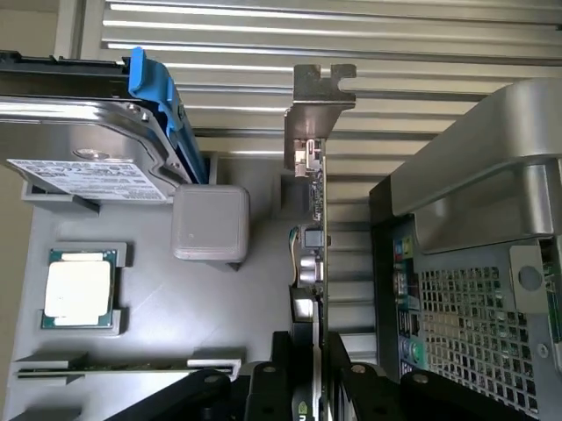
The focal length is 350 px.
<question>How wide should I open the fingers to get around the rounded grey block at x=208, y=224? Report lengths in m. Leave out the unit.</question>
<answer>0.029</answer>
<question>So which is further, the thin long memory stick at x=123, y=365 or the pale slatted desk at x=351, y=34?</question>
<answer>pale slatted desk</answer>
<question>As seen in the photo, which lies farther from the camera: the silver hard drive at x=88, y=132 or the square silver processor chip at x=79, y=290?</question>
<answer>square silver processor chip</answer>
<question>how far is it the silver hard drive at x=88, y=132 to the thin long memory stick at x=123, y=365
Report lengths in m. Leave out the unit.</question>
<answer>0.178</answer>
<question>depth from camera for the rounded grey block at x=208, y=224
Report lengths in m. Leave out the unit.</question>
<answer>0.127</answer>
<question>How far from the square silver processor chip at x=79, y=290 is the rounded grey block at x=208, y=224? Report lengths in m. Leave out the unit.</question>
<answer>0.165</answer>
